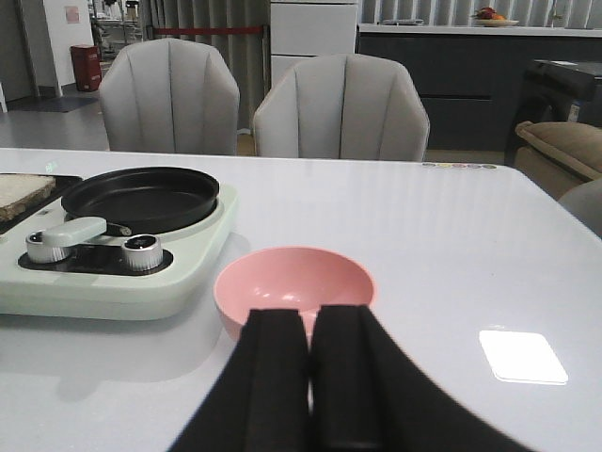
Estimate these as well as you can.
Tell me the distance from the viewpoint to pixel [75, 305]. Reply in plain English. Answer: The camera depth at pixel [75, 305] is 0.38 m.
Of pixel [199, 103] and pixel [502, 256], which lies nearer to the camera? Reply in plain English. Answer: Of pixel [199, 103] and pixel [502, 256], nearest the camera position is pixel [502, 256].
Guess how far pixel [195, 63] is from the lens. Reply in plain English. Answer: The z-distance from the camera to pixel [195, 63] is 1.71 m.
